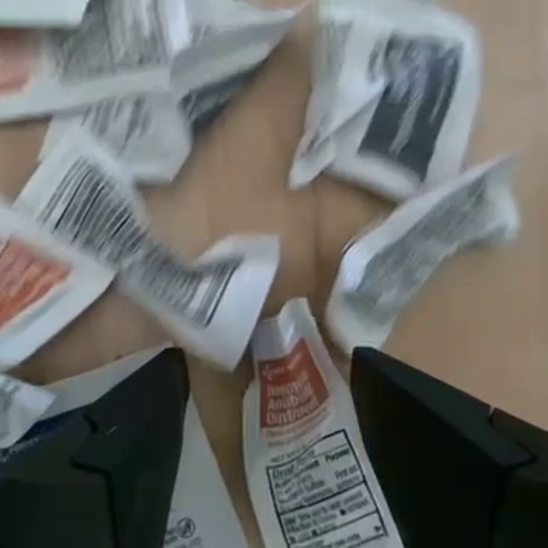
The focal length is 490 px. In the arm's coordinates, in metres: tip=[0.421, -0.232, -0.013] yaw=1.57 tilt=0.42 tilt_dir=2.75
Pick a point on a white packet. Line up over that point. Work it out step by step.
White packet: at (293, 497)
Going straight down, the gripper lands at: (262, 364)
Error right in the image ≈ 0.005 m
Error up in the image ≈ -0.027 m
Image right, in the arm's axes = (cos(yaw), sin(yaw)) = (cos(1.57), sin(1.57)) = (0.001, 1.000)
Image up, in the arm's axes = (-sin(yaw), cos(yaw)) = (-1.000, 0.001)
Move = error right × image right + error up × image up = 0.005 × (0.001, 1.000) + (-0.027) × (-1.000, 0.001) = (0.027, 0.005) m
Goal = tip + move = (0.421, -0.232) + (0.027, 0.005) = (0.448, -0.227) m
Length of the move = √(0.027² + 0.005²) = 0.027 m
Lined up before moving (within 0.02 m)? 0.027 ≥ 0.02, so no
